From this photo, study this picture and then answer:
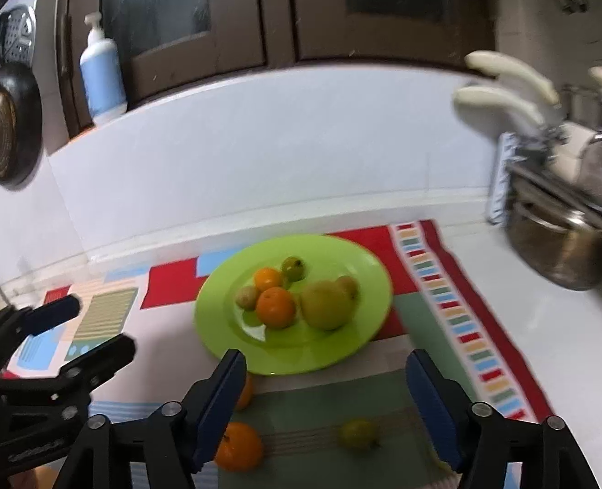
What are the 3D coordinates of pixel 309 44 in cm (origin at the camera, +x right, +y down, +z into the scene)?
(0.5, -29.2, 33.3)

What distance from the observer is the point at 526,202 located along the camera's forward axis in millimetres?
287

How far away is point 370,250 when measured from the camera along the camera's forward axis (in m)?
0.37

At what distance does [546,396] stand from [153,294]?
489 mm

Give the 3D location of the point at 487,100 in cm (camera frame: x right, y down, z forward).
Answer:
(23.7, -20.1, 27.5)

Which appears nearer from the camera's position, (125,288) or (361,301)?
(361,301)

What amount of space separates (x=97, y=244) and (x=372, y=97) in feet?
1.58

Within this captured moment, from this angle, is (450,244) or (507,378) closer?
(507,378)

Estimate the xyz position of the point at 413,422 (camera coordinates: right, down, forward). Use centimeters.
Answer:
(8.8, 13.9, 17.7)

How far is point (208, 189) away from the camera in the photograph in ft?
1.23

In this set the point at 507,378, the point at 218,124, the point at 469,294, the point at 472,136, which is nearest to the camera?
the point at 507,378

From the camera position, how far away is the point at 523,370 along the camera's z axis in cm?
18.6

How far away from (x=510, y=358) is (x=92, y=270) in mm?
613

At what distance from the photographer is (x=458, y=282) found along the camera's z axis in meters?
0.30

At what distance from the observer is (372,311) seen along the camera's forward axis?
10.40 inches

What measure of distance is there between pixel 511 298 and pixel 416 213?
19.1 centimetres

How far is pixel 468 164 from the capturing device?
380 mm

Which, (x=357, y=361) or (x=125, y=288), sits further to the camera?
(x=125, y=288)

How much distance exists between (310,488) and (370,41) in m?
0.52

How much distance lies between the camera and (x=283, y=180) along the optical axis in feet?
1.25

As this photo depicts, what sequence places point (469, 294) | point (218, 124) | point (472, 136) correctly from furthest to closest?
point (472, 136), point (218, 124), point (469, 294)

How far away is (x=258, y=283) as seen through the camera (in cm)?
31.1

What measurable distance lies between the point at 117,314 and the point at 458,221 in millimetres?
548
